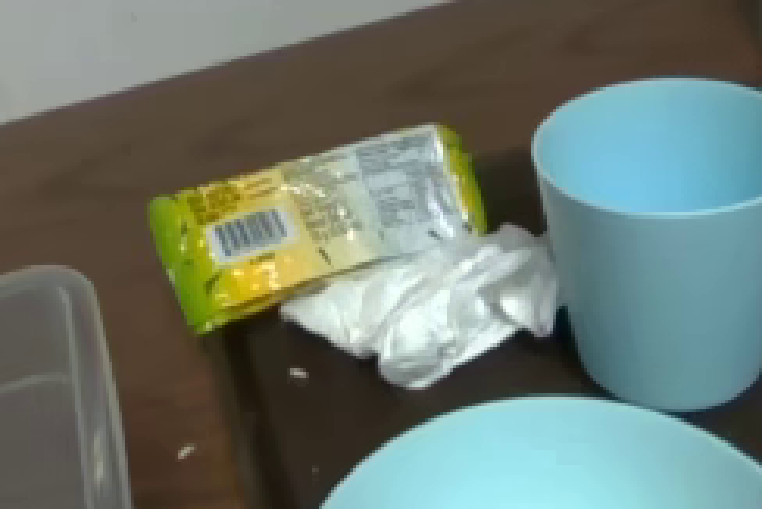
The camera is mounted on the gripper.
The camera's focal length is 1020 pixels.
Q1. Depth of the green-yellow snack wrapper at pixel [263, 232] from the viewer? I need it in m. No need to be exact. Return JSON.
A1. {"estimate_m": 0.38}

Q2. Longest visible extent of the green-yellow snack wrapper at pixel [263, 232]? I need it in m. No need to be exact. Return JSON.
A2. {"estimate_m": 0.13}

